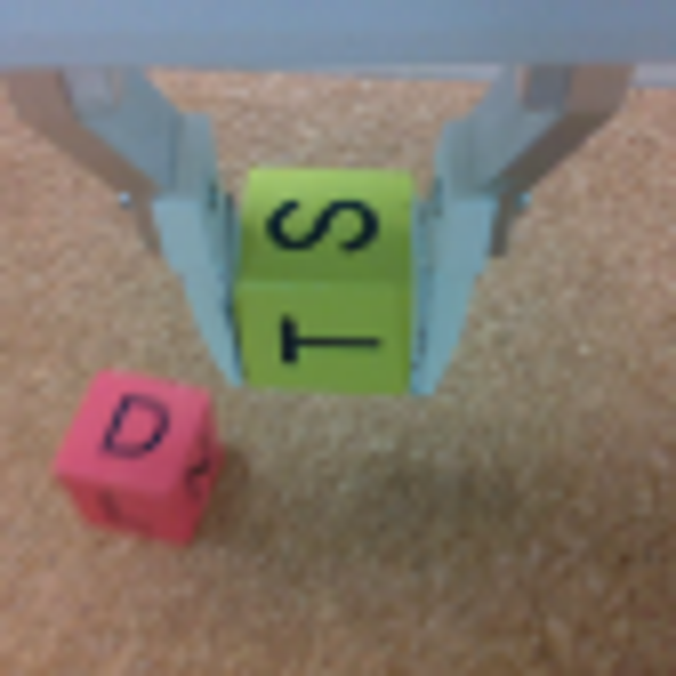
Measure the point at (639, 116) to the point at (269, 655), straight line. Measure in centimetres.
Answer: 26.9 cm
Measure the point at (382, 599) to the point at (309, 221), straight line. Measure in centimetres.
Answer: 12.8 cm
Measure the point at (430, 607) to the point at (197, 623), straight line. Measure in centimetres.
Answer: 6.7 cm
